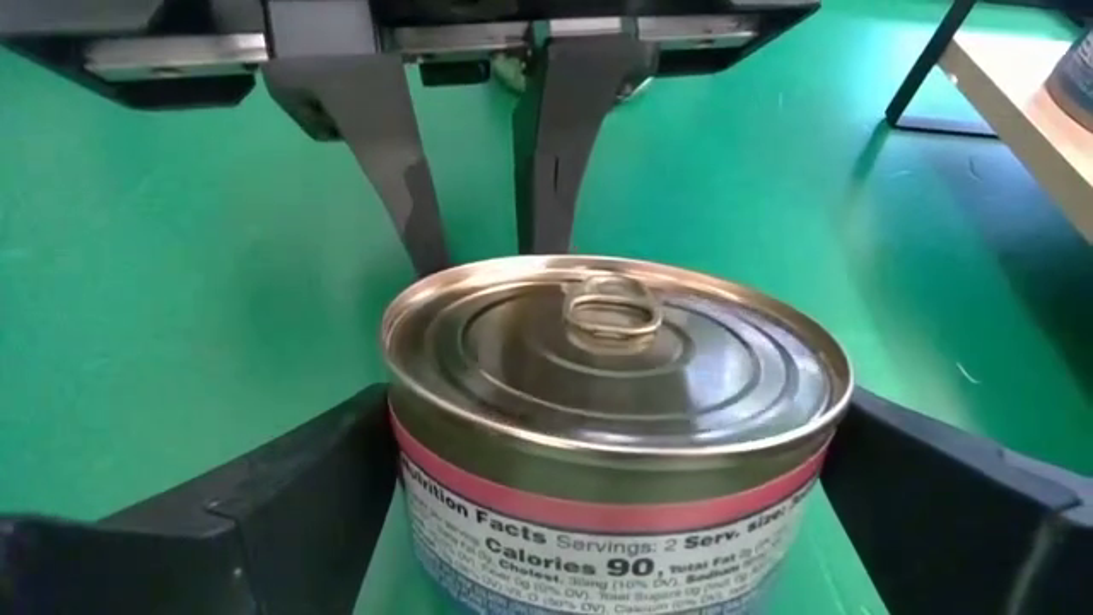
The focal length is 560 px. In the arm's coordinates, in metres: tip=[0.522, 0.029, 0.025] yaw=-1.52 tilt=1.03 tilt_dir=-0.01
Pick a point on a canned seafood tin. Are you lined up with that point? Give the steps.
Canned seafood tin: at (617, 393)
Spot straight below the gripper: (605, 403)
Offset right in the picture ≈ -0.004 m
Offset up in the picture ≈ -0.013 m
Picture right, in the arm's axes = (cos(yaw), sin(yaw)) = (cos(-1.52), sin(-1.52)) = (0.051, -0.999)
Picture up, in the arm's axes = (-sin(yaw), cos(yaw)) = (0.999, 0.051)
Move = offset right · picture right + offset up · picture up = -0.004 · (0.051, -0.999) + (-0.013) · (0.999, 0.051) = (-0.013, 0.003) m
Goal = tip + move = (0.522, 0.029) + (-0.013, 0.003) = (0.509, 0.032) m
Distance to move = √((-0.013)² + 0.003²) = 0.013 m
Lined up (within 0.02 m)? 0.013 < 0.02, so yes
